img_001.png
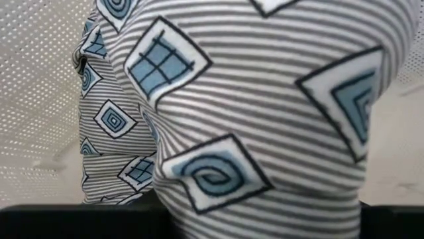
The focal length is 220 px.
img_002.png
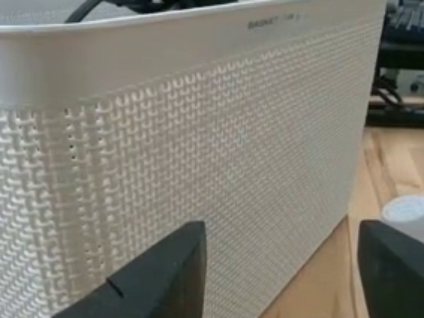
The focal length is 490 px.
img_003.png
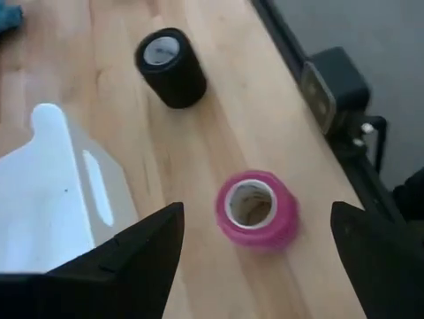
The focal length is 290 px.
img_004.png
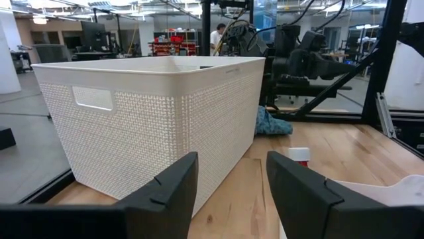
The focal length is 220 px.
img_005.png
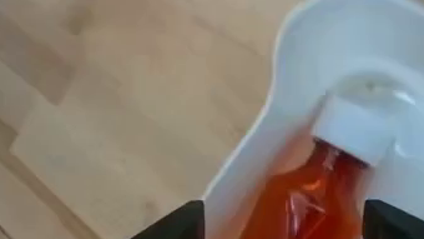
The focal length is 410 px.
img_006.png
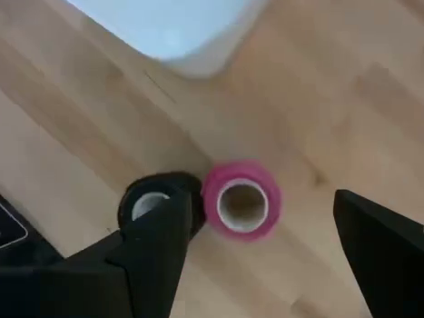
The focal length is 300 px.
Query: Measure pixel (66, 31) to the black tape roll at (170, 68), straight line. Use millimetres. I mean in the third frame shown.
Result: About 224 mm.
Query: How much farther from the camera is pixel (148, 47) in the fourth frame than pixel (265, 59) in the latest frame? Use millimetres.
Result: 4880 mm.
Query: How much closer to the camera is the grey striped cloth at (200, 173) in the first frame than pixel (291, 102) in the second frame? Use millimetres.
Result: 237 mm.
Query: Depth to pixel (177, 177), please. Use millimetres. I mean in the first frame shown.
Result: About 56 mm.
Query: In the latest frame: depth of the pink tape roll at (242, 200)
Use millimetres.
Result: About 218 mm.
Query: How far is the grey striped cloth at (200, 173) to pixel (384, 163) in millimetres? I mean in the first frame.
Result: About 243 mm.
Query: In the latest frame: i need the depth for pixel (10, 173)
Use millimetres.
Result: About 260 mm.
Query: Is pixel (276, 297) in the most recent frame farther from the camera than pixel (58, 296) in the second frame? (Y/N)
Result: Y.
